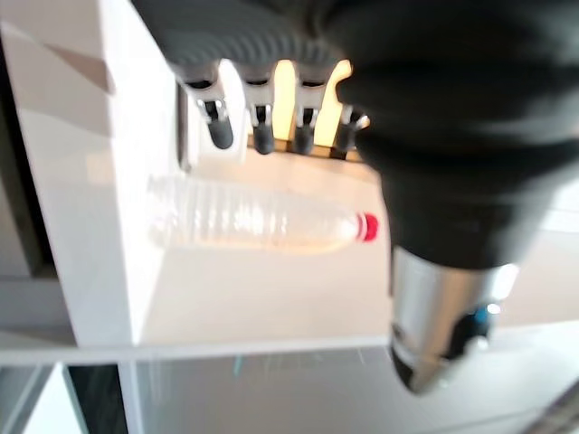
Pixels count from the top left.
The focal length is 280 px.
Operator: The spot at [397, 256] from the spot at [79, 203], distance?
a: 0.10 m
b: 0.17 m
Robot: b: 0.17 m
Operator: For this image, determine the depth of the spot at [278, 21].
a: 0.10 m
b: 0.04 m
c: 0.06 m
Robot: c: 0.06 m
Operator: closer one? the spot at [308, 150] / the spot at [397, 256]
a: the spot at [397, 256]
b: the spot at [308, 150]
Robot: a: the spot at [397, 256]
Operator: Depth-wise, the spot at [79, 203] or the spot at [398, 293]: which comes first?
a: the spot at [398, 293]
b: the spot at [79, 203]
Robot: a: the spot at [398, 293]
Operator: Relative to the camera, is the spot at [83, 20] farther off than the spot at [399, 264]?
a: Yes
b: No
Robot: a: Yes
